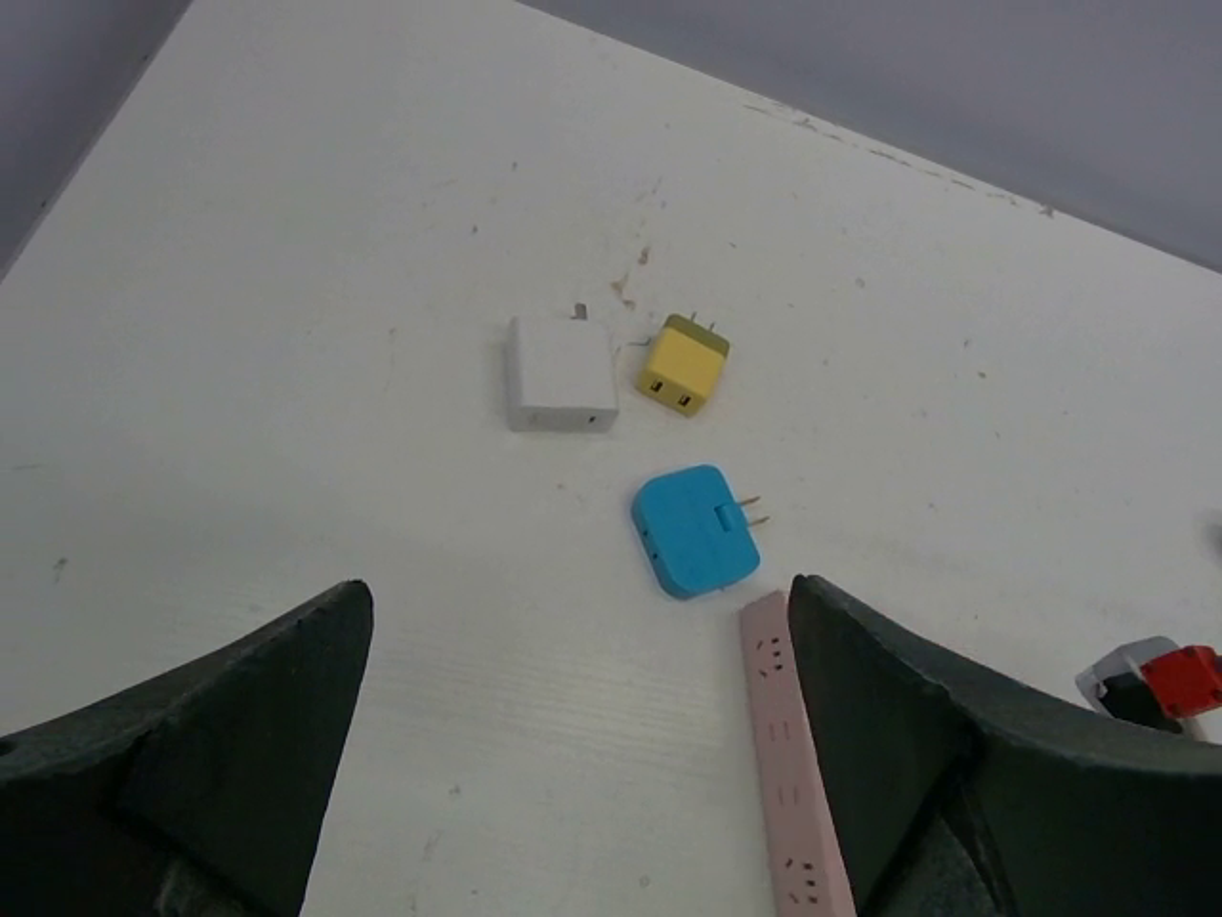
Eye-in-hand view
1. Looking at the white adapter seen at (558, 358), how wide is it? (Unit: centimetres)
About 5.6cm, judging by the image.
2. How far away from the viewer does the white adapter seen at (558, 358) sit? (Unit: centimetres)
That's 39.4cm.
